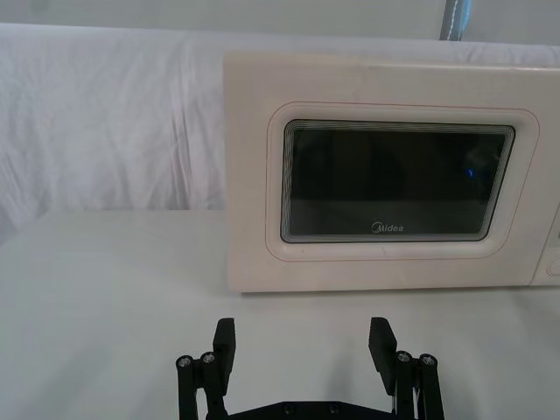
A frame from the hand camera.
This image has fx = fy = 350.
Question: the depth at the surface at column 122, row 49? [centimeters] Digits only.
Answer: 58

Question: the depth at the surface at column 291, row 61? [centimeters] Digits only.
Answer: 29

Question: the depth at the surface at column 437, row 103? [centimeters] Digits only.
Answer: 31

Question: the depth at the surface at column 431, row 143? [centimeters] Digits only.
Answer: 33

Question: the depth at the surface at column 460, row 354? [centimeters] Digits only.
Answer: 32

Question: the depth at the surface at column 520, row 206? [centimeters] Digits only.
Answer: 36

